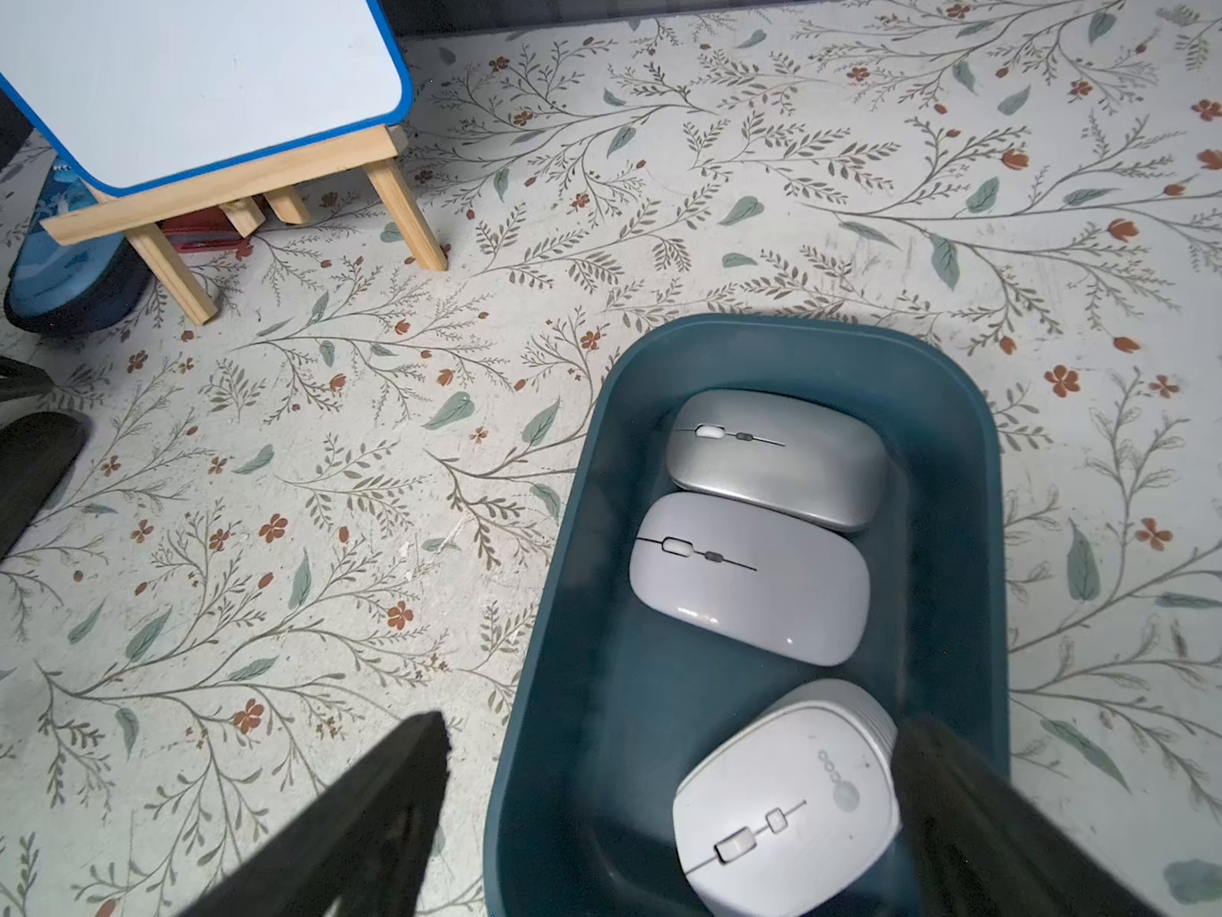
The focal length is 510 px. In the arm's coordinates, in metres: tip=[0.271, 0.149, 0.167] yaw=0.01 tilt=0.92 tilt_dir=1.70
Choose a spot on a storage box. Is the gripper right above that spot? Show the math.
Storage box: pixel (568, 634)
Where the gripper would land: (727, 725)
Gap right in the image ≈ -0.062 m
Gap up in the image ≈ 0.032 m
Image right, in the arm's axes = (cos(yaw), sin(yaw)) = (cos(0.01), sin(0.01)) = (1.000, 0.010)
Image up, in the arm's axes = (-sin(yaw), cos(yaw)) = (-0.010, 1.000)
Move = gap right × image right + gap up × image up = -0.062 × (1.000, 0.010) + 0.032 × (-0.010, 1.000) = (-0.062, 0.031) m
Goal = tip + move = (0.271, 0.149) + (-0.062, 0.031) = (0.209, 0.180) m
Length of the move = √((-0.062)² + 0.031²) = 0.069 m
Lined up (within 0.02 m)? 0.069 ≥ 0.02, so no
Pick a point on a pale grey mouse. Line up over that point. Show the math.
Pale grey mouse: pixel (751, 581)
Where the gripper would land: (727, 725)
Gap right in the image ≈ 0.014 m
Gap up in the image ≈ 0.055 m
Image right, in the arm's axes = (cos(yaw), sin(yaw)) = (cos(0.01), sin(0.01)) = (1.000, 0.010)
Image up, in the arm's axes = (-sin(yaw), cos(yaw)) = (-0.010, 1.000)
Move = gap right × image right + gap up × image up = 0.014 × (1.000, 0.010) + 0.055 × (-0.010, 1.000) = (0.013, 0.055) m
Goal = tip + move = (0.271, 0.149) + (0.013, 0.055) = (0.284, 0.204) m
Length of the move = √(0.013² + 0.055²) = 0.057 m
Lined up before moving (within 0.02 m)? 0.057 ≥ 0.02, so no
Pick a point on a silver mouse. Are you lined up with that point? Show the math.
Silver mouse: pixel (774, 461)
Where the gripper would land: (727, 725)
Gap right in the image ≈ 0.028 m
Gap up in the image ≈ 0.109 m
Image right, in the arm's axes = (cos(yaw), sin(yaw)) = (cos(0.01), sin(0.01)) = (1.000, 0.010)
Image up, in the arm's axes = (-sin(yaw), cos(yaw)) = (-0.010, 1.000)
Move = gap right × image right + gap up × image up = 0.028 × (1.000, 0.010) + 0.109 × (-0.010, 1.000) = (0.027, 0.109) m
Goal = tip + move = (0.271, 0.149) + (0.027, 0.109) = (0.298, 0.258) m
Length of the move = √(0.027² + 0.109²) = 0.112 m
Lined up (within 0.02 m)? 0.112 ≥ 0.02, so no
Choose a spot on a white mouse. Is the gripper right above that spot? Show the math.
White mouse: pixel (790, 792)
Where the gripper would land: (727, 725)
Gap right in the image ≈ 0.025 m
Gap up in the image ≈ -0.019 m
Image right, in the arm's axes = (cos(yaw), sin(yaw)) = (cos(0.01), sin(0.01)) = (1.000, 0.010)
Image up, in the arm's axes = (-sin(yaw), cos(yaw)) = (-0.010, 1.000)
Move = gap right × image right + gap up × image up = 0.025 × (1.000, 0.010) + (-0.019) × (-0.010, 1.000) = (0.025, -0.019) m
Goal = tip + move = (0.271, 0.149) + (0.025, -0.019) = (0.296, 0.130) m
Length of the move = √(0.025² + (-0.019)²) = 0.031 m
Lined up (within 0.02 m)? 0.031 ≥ 0.02, so no
